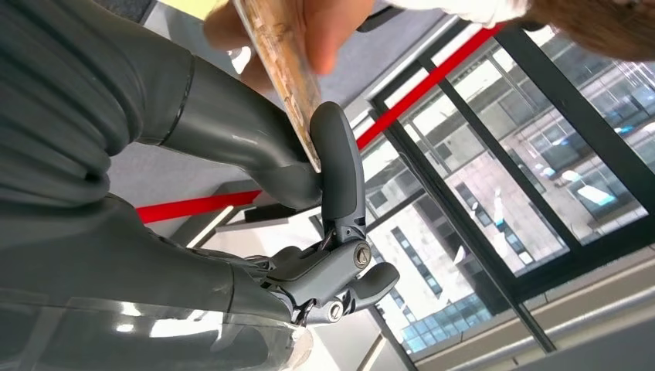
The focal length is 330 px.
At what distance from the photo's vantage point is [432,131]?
11.406 feet

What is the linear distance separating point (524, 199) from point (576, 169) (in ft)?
1.609

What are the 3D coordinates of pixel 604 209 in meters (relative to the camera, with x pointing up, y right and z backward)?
(-0.177, 2.412, -2.859)

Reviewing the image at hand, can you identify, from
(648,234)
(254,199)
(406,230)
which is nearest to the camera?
(254,199)

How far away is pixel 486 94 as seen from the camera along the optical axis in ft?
10.525

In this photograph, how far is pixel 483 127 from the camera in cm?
323.8

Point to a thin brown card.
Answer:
(282, 69)

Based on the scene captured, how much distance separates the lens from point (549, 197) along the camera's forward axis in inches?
119.93

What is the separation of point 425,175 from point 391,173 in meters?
0.419

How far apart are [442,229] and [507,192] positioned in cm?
74.5

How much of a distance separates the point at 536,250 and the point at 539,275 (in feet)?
0.771

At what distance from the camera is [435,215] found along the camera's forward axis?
3.594 metres

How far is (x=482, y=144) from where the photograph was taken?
325.7cm

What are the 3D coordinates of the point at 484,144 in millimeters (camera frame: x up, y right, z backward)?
(443, 1542, -3236)

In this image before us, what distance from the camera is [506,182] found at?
3.197 metres

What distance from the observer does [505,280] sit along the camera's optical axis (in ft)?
10.563

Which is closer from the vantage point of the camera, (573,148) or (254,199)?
(254,199)

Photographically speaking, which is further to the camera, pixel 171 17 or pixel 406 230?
pixel 406 230
